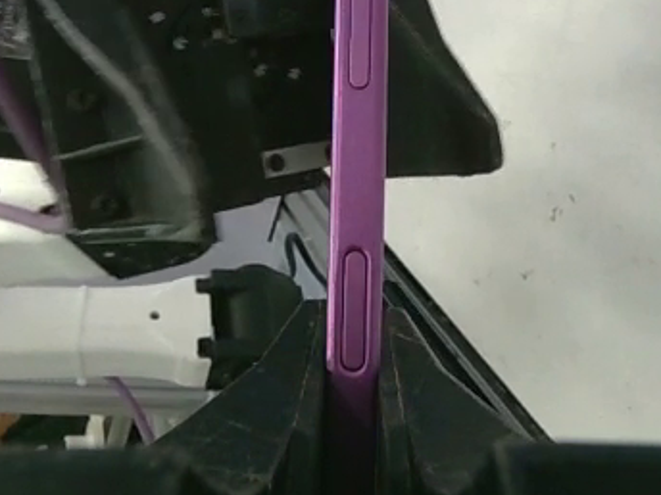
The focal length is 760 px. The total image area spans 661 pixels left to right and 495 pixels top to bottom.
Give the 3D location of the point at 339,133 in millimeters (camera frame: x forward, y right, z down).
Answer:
(111, 1, -17)

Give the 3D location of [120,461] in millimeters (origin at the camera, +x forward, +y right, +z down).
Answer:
(34, -9, 9)

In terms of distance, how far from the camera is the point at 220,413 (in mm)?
90

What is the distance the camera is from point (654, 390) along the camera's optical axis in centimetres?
35.9

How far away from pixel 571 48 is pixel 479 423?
1.326 ft

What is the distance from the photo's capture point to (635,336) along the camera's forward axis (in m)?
0.374

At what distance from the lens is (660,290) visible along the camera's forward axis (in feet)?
1.190

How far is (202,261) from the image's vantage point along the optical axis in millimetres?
853

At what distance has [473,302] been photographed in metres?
0.508

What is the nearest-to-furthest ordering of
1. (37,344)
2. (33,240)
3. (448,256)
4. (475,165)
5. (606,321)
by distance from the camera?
(475,165) → (33,240) → (606,321) → (37,344) → (448,256)

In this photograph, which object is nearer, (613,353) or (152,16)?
(152,16)

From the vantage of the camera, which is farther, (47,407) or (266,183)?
(47,407)

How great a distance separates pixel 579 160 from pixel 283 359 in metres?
0.356

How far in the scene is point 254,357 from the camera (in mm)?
518

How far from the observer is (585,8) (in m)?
0.435

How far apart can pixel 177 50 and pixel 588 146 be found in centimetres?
27.2

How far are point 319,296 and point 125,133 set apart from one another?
54.3cm

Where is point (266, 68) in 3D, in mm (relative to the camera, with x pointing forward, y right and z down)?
(241, -20, -57)

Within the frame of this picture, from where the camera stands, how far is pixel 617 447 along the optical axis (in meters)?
0.034

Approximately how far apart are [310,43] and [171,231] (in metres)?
0.102

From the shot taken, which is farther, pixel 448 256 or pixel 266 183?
pixel 448 256

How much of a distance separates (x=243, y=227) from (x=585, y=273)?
506 mm

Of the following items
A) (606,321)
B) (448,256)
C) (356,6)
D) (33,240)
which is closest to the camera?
(356,6)
